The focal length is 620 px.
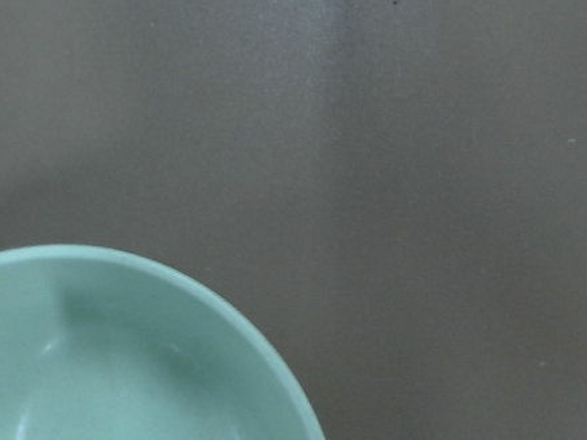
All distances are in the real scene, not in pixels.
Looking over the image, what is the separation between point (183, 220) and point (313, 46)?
0.245 ft

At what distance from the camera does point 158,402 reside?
20.2cm

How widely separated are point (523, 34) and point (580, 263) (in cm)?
8.1

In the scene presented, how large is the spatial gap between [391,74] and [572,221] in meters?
0.079

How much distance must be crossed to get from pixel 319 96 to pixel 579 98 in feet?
0.295

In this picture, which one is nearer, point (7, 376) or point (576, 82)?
point (7, 376)

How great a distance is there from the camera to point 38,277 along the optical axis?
0.607 feet

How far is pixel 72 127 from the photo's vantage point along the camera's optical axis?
21.0 cm

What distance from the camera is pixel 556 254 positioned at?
0.695 feet

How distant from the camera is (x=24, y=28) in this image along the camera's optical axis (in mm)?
211

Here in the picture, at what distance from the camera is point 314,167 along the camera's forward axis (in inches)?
8.32

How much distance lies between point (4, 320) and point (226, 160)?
8.5 centimetres

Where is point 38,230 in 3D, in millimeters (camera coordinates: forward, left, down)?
(208, 86, 4)

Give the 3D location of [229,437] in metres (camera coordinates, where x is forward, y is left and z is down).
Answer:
(0.202, 0.020, 0.069)

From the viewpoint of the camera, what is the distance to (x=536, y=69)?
0.215 metres

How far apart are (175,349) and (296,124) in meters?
0.084

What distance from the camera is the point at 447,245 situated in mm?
211

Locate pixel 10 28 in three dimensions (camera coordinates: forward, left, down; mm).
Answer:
(211, 99, -67)

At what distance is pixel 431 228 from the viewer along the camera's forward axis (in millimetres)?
211
